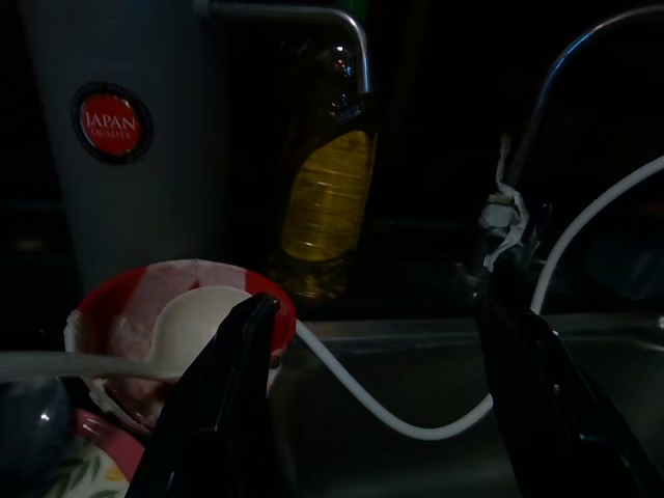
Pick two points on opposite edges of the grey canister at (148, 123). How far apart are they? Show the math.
Real size ≈ 11.9 cm
Edges: (50, 146), (224, 107)
Size in pixels = √((224 - 50)² + (146 - 107)²) = 178 px
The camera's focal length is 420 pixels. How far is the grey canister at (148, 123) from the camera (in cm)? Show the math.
Distance = focal length · real size / size in pixels = 420 · 11.9 / 178 = 28.1 cm
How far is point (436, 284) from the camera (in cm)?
49.9
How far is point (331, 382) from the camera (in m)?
0.395
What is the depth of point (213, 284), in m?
0.304
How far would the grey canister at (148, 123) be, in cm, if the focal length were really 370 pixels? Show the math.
Distance = focal length · real size / size in pixels = 370 · 11.9 / 178 = 24.7 cm
